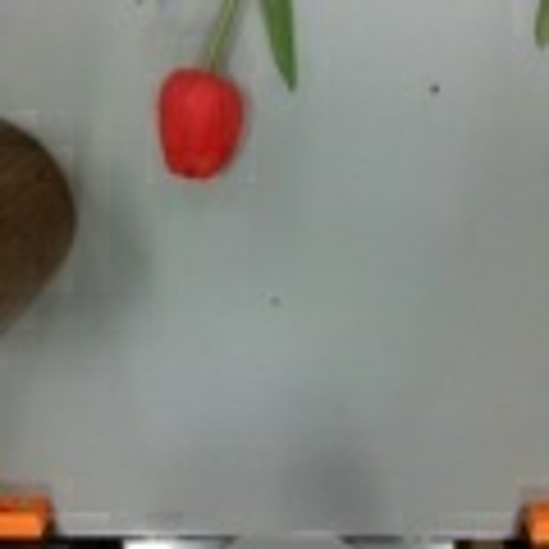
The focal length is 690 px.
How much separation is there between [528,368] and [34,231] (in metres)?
0.24

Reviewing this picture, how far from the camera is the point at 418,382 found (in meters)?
0.36

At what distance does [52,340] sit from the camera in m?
0.35

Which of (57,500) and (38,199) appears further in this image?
(57,500)

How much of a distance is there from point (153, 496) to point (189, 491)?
2.0 cm

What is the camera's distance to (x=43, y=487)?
0.38 meters

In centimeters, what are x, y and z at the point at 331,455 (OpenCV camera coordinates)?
(1.9, 8.6, 37.3)

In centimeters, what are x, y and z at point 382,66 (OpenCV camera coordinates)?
(3.6, -9.8, 29.8)

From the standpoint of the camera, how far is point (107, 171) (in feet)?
1.04

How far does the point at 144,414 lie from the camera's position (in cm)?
36.5

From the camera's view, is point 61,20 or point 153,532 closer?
point 61,20

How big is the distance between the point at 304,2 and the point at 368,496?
9.95 inches

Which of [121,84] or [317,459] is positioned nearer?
[121,84]

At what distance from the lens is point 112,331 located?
0.35 metres

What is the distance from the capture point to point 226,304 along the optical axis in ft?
1.12

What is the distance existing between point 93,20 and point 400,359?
209 millimetres

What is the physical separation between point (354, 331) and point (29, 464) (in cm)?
18.9

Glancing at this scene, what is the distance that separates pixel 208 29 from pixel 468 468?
25.6 centimetres

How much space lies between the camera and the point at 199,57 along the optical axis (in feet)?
0.98

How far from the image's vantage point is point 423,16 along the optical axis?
29.0 centimetres

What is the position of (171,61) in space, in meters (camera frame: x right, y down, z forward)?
(-0.053, -0.100, 0.299)
